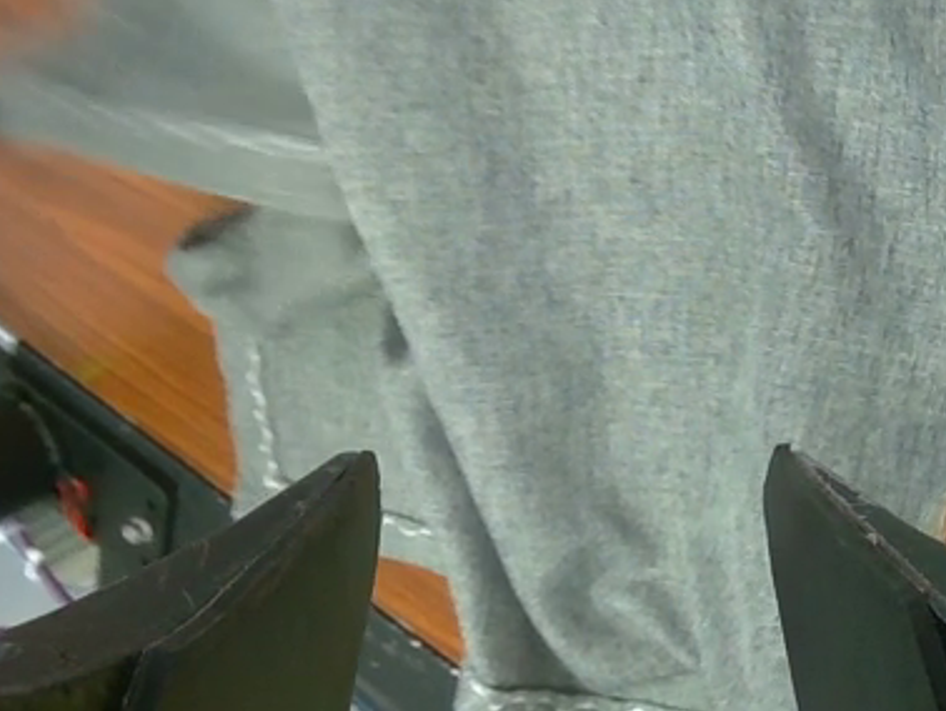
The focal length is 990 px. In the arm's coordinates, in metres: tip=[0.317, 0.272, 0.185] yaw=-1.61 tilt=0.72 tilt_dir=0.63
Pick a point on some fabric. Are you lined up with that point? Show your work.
Fabric: pixel (666, 96)
Where the gripper would land if it went straight down: (847, 251)
Error right in the picture ≈ -0.060 m
Error up in the picture ≈ 0.042 m
Picture right, in the arm's axes = (cos(yaw), sin(yaw)) = (cos(-1.61), sin(-1.61)) = (-0.039, -0.999)
Picture up, in the arm's axes = (-sin(yaw), cos(yaw)) = (0.999, -0.039)
Move = error right * picture right + error up * picture up = -0.060 * (-0.039, -0.999) + 0.042 * (0.999, -0.039) = (0.044, 0.058) m
Target = tip + move = (0.317, 0.272) + (0.044, 0.058) = (0.361, 0.330) m
Length of the move = sqrt(0.044^2 + 0.058^2) = 0.073 m
Lined up (within 0.02 m)? 0.073 >= 0.02, so no
